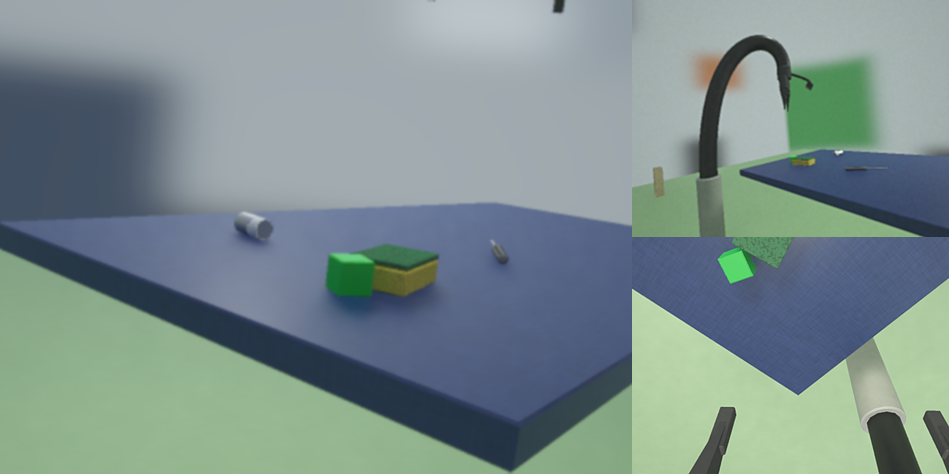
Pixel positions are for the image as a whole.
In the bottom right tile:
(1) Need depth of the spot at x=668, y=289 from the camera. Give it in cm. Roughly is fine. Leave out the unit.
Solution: 37
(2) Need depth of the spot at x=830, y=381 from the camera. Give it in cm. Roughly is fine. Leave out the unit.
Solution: 159
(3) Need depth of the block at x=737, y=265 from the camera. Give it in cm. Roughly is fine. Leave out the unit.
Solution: 32
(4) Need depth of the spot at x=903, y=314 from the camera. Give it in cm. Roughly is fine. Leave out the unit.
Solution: 130
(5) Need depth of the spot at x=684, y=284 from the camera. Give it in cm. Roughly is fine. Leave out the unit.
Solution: 37
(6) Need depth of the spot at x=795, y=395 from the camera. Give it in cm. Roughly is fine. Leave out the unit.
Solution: 167
